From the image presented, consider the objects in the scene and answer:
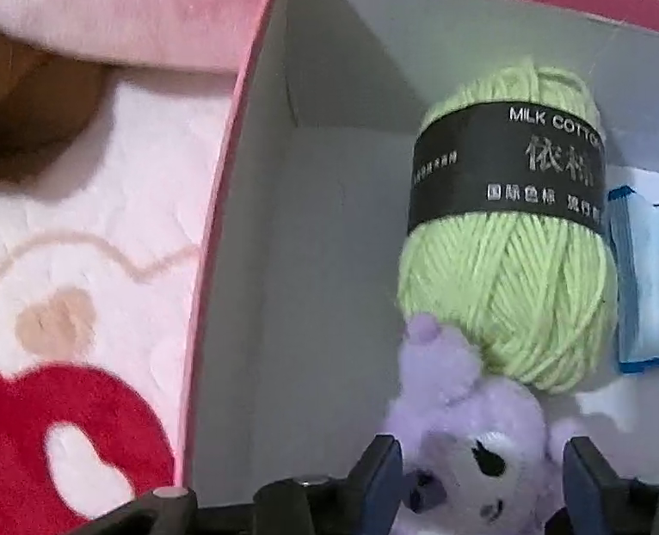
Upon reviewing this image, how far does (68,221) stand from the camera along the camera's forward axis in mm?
266

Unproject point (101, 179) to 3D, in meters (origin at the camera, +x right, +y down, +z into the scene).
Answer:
(-0.104, -0.040, 0.276)

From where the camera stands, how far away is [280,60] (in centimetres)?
22.8

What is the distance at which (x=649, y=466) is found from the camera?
9.28 inches

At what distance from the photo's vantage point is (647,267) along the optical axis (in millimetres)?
251

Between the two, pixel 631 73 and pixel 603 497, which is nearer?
pixel 603 497

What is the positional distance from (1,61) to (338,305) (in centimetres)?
18.3

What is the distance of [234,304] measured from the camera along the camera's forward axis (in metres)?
0.18

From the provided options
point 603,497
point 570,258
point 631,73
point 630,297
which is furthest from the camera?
point 630,297

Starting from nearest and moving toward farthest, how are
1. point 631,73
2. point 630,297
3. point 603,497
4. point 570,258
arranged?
point 603,497 < point 570,258 < point 631,73 < point 630,297

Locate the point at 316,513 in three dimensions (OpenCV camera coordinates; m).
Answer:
(-0.003, 0.041, 0.103)

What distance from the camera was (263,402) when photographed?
0.24 meters

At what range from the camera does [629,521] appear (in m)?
0.09

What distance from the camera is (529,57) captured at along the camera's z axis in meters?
0.23

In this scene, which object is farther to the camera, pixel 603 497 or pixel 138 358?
pixel 138 358

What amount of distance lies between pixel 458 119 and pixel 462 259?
5.4 cm

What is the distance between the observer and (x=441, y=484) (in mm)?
179

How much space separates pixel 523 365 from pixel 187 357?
112mm

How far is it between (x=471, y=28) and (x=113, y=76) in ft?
0.59

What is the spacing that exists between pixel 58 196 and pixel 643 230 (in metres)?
0.26

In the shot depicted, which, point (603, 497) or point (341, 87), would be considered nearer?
point (603, 497)

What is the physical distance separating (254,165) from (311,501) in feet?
0.41

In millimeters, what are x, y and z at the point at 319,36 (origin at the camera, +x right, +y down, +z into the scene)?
(-7, -87, 234)
